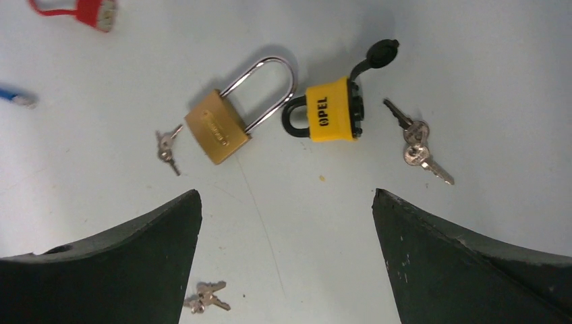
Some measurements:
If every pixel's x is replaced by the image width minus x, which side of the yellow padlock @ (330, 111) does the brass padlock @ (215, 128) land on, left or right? right
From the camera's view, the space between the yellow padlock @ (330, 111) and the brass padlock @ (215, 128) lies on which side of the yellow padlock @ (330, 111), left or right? left
